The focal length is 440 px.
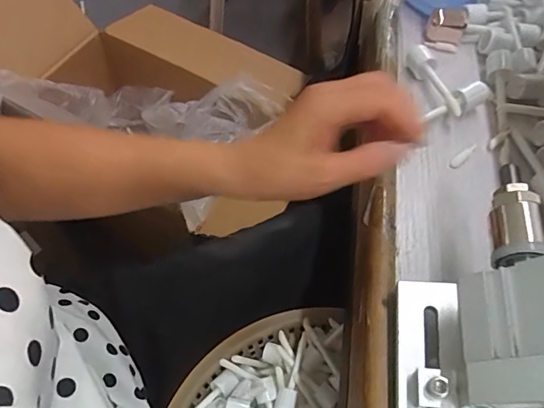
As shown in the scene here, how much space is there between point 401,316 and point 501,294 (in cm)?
6.4

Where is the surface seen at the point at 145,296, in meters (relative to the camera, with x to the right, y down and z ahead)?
(-0.125, 0.094, 0.429)

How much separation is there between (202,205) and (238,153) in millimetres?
621

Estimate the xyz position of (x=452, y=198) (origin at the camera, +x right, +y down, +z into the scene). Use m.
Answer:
(0.138, -0.003, 0.330)

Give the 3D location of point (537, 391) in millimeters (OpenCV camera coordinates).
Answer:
(113, 80, 175)

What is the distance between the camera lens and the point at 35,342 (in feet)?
0.616

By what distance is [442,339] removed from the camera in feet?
0.798

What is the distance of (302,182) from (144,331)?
0.254 metres

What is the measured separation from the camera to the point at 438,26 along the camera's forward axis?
0.410 metres

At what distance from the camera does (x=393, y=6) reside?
43.2 centimetres

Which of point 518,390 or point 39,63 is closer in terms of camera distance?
point 518,390

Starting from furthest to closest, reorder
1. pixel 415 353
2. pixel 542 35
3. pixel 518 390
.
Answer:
pixel 542 35
pixel 415 353
pixel 518 390

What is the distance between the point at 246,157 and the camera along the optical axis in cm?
27.1

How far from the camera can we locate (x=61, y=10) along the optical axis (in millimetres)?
1030

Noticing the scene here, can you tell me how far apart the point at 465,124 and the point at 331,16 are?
128.8cm

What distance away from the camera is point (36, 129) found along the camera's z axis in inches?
11.67

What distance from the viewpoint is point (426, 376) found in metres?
0.227

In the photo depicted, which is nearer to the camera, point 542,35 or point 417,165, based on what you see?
point 417,165

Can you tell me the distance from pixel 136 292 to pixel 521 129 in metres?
0.379

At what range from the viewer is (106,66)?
1.082m

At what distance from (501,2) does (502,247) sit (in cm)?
31.1

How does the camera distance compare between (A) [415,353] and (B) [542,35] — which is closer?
(A) [415,353]

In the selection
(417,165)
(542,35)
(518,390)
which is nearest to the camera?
(518,390)
